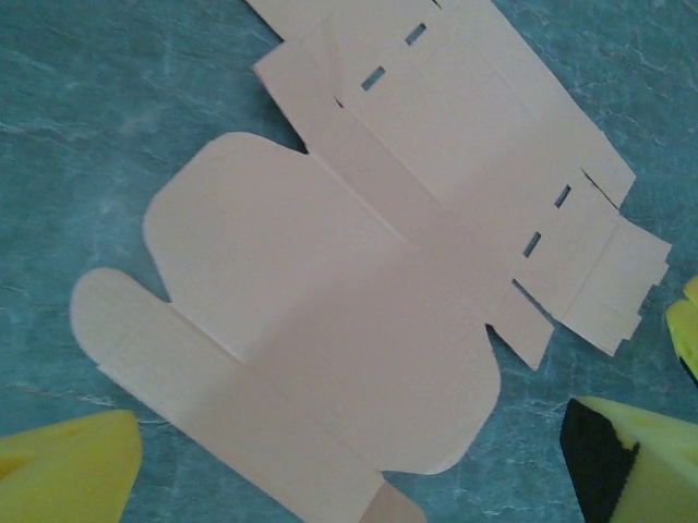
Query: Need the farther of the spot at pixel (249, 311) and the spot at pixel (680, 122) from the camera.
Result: spot at pixel (680, 122)
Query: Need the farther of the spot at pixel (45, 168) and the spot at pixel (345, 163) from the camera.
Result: spot at pixel (345, 163)
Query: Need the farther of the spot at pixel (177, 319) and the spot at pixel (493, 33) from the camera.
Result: spot at pixel (493, 33)
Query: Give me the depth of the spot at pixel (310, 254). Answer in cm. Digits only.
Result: 23
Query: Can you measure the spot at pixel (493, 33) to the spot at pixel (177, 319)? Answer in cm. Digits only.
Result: 27
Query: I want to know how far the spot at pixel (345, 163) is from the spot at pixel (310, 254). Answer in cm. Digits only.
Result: 6
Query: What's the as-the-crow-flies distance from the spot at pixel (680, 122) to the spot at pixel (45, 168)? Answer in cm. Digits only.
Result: 44
